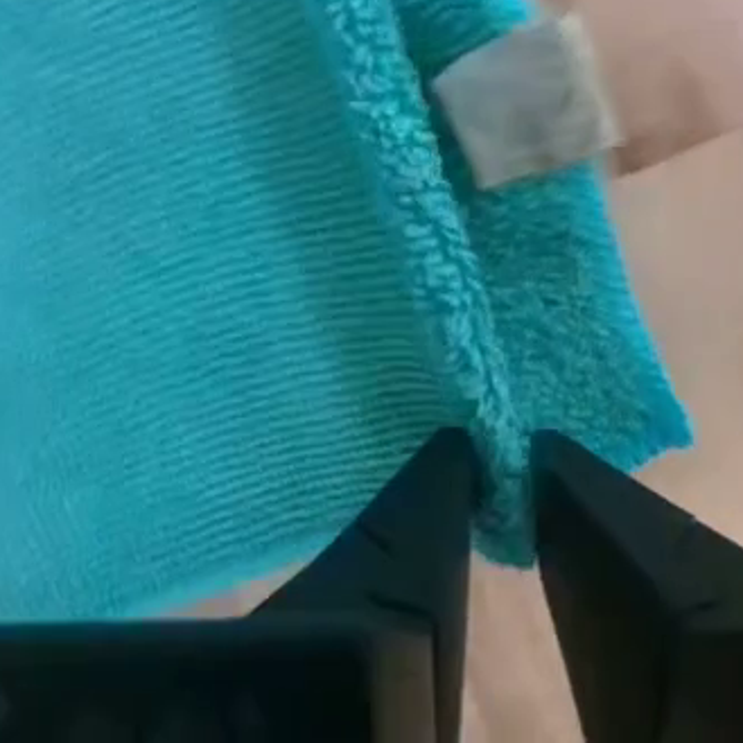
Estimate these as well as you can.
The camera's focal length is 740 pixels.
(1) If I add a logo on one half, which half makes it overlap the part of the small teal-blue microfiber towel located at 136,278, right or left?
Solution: left
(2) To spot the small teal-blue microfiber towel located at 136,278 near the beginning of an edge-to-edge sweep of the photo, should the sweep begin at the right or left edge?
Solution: left
